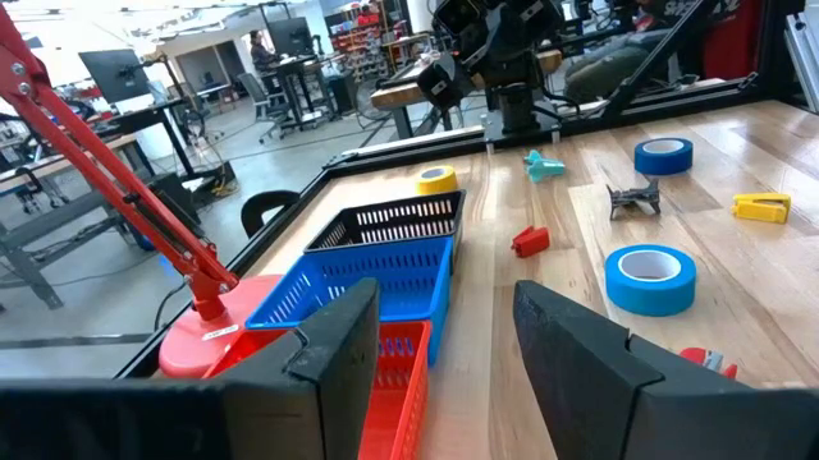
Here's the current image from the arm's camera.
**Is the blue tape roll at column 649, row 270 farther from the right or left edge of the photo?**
Left.

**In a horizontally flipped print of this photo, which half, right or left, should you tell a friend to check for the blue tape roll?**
Left.

